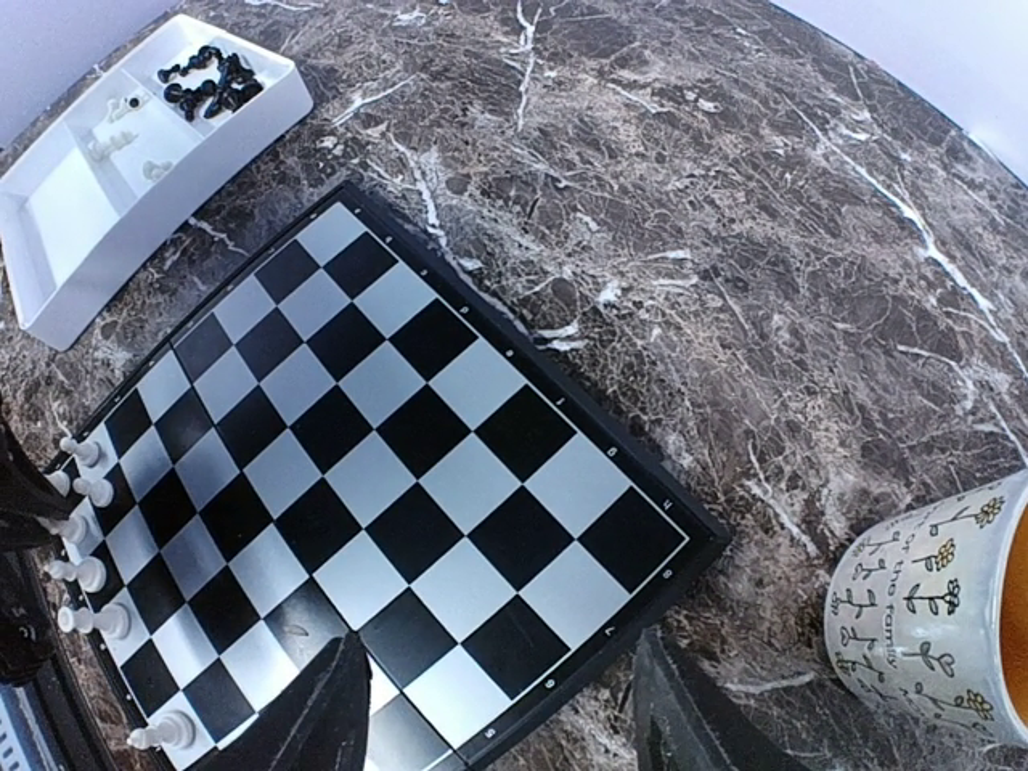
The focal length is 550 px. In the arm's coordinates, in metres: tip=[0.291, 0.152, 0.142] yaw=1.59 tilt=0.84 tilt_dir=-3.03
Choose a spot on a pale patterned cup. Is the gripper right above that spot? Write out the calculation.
Pale patterned cup: pixel (916, 593)
Going straight down, the gripper lands at: (534, 632)
Offset right in the picture ~ 0.125 m
Offset up in the picture ~ 0.002 m
Picture right, in the arm's axes = (cos(yaw), sin(yaw)) = (cos(1.59), sin(1.59)) = (-0.019, 1.000)
Picture up, in the arm's axes = (-sin(yaw), cos(yaw)) = (-1.000, -0.019)
Move = offset right * picture right + offset up * picture up = 0.125 * (-0.019, 1.000) + 0.002 * (-1.000, -0.019) = (-0.004, 0.125) m
Goal = tip + move = (0.291, 0.152) + (-0.004, 0.125) = (0.287, 0.277) m
Length of the move = sqrt((-0.004)**2 + 0.125**2) = 0.125 m
Lined up (within 0.02 m)? 0.125 >= 0.02, so no
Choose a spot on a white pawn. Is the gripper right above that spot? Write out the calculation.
White pawn: pixel (90, 571)
Going straight down, the gripper lands at: (534, 632)
Offset right in the picture ~ -0.229 m
Offset up in the picture ~ 0.008 m
Picture right, in the arm's axes = (cos(yaw), sin(yaw)) = (cos(1.59), sin(1.59)) = (-0.019, 1.000)
Picture up, in the arm's axes = (-sin(yaw), cos(yaw)) = (-1.000, -0.019)
Move = offset right * picture right + offset up * picture up = -0.229 * (-0.019, 1.000) + 0.008 * (-1.000, -0.019) = (-0.004, -0.229) m
Goal = tip + move = (0.291, 0.152) + (-0.004, -0.229) = (0.287, -0.077) m
Length of the move = sqrt((-0.004)**2 + (-0.229)**2) = 0.229 m
Lined up (within 0.02 m)? 0.229 >= 0.02, so no
